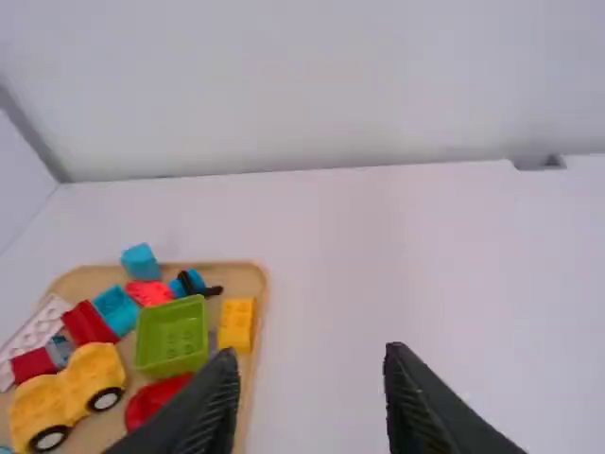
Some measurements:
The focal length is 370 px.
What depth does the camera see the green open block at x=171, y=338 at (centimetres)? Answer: 34.2
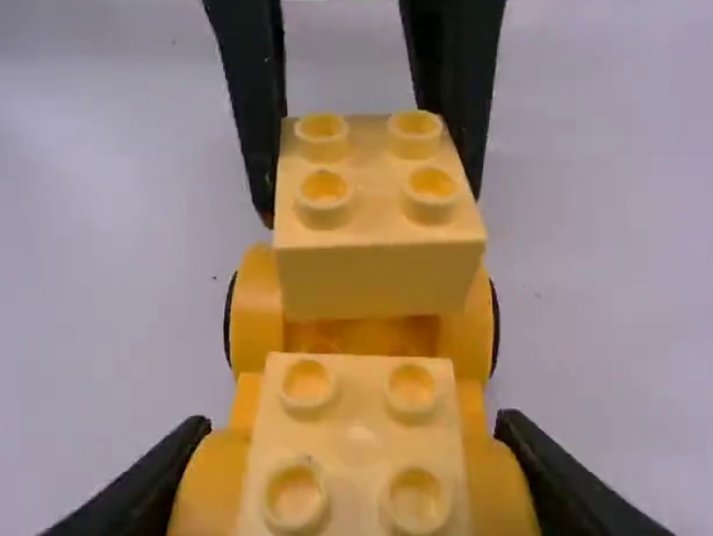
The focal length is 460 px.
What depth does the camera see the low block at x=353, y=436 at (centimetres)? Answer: 6.6
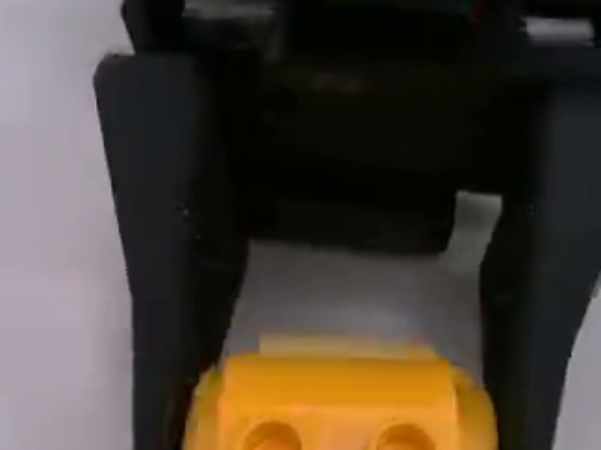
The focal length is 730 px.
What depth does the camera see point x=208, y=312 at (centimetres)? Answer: 14.0
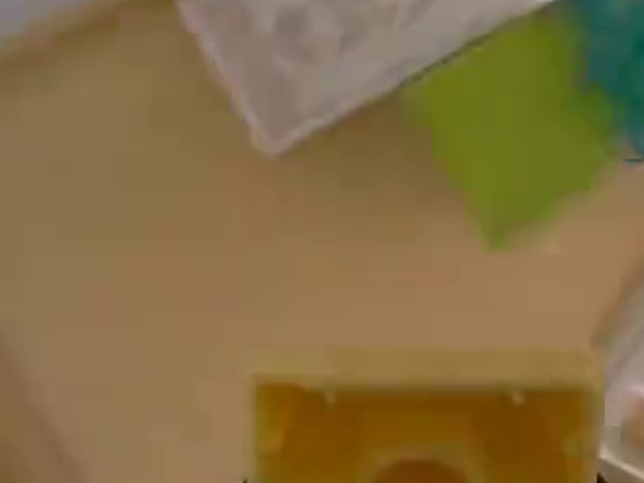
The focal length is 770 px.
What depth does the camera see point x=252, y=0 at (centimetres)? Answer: 14.5
